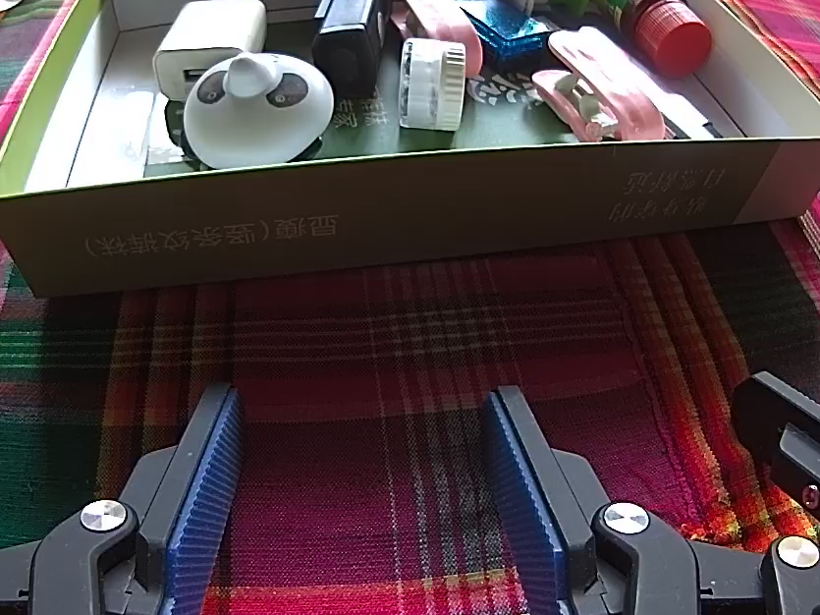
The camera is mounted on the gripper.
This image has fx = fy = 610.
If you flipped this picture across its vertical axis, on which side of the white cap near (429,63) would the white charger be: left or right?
right
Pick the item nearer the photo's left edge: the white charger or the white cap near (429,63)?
the white charger
